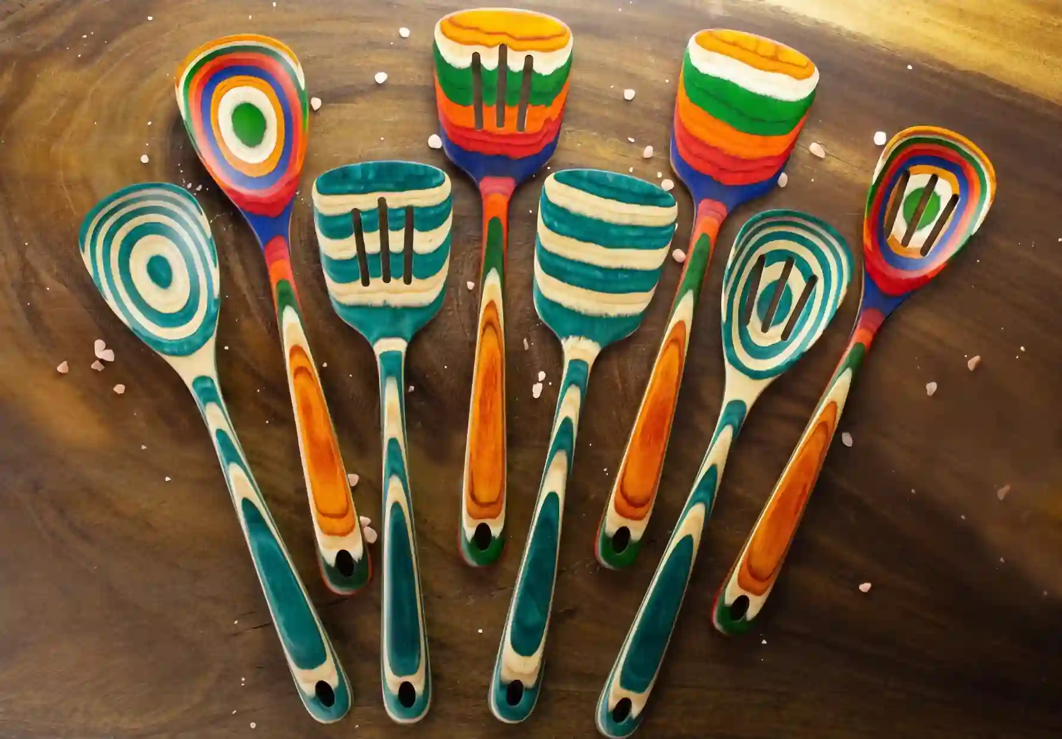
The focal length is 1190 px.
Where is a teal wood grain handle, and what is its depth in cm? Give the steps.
Pixel: (400, 555)
Edge pixels: (391, 339), (407, 721)
Size in the image = sqrt((407 - 391)^2 + (721 - 339)^2) = 382 px
True size ≈ 20.8 cm
Distance from the camera = focal length * true size / size in the image = 1190 * 20.8 / 382 = 64.8 cm
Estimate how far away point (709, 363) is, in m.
0.70
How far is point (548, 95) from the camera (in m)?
0.70
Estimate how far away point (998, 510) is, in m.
0.71
